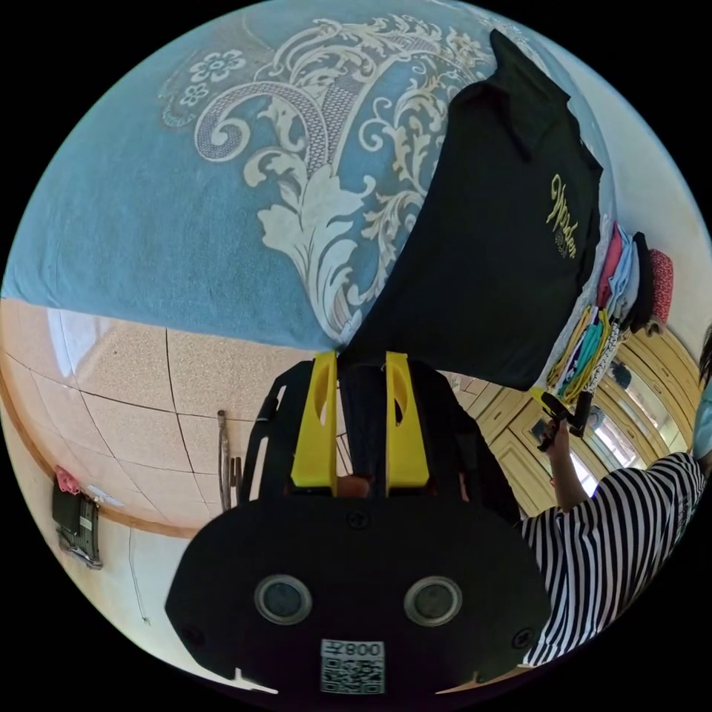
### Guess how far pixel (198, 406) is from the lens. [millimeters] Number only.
839

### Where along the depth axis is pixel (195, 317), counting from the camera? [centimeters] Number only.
12.7

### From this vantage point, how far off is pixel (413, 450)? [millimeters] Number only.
70

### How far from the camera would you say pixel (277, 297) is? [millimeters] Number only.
144

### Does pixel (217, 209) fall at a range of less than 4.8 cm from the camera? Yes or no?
No.

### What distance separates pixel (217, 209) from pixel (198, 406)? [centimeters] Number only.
107.5

